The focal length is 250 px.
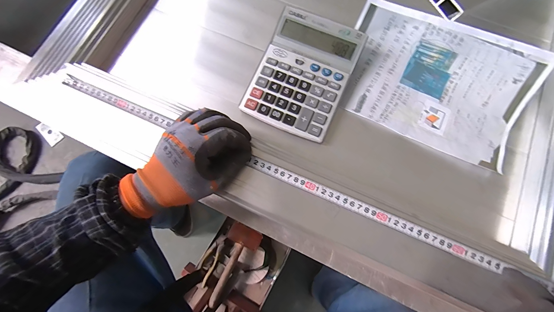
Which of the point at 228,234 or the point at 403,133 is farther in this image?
the point at 228,234

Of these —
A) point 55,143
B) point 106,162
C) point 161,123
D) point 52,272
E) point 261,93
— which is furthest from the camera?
point 55,143

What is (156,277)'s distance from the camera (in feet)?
1.54

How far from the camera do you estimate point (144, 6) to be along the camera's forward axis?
46.1cm

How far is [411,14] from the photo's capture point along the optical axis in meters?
0.41

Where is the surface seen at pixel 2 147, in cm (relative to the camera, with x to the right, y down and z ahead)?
(-110.9, -3.6, 99.5)

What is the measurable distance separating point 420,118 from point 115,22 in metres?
0.54

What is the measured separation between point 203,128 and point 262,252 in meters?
0.62

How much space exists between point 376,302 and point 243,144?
0.37m

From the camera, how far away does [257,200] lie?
0.34m

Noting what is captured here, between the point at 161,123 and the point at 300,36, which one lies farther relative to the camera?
the point at 300,36

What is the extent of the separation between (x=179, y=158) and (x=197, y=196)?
54 millimetres

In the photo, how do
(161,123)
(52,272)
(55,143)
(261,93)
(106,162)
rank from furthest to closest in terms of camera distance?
1. (55,143)
2. (106,162)
3. (261,93)
4. (161,123)
5. (52,272)

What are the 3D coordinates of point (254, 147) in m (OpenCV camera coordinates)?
(-0.032, -0.013, 0.350)

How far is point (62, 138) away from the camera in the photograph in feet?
3.33

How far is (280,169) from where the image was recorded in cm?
33.5

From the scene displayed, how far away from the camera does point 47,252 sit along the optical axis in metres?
0.26

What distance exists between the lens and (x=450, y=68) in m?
0.41

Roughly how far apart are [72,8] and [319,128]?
1.525 feet

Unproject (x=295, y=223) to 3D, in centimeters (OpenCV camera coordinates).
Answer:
(2.5, 9.2, 33.4)

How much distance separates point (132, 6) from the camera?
439 millimetres

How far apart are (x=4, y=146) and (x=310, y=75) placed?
1.31 m

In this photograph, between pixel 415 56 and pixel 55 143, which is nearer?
pixel 415 56
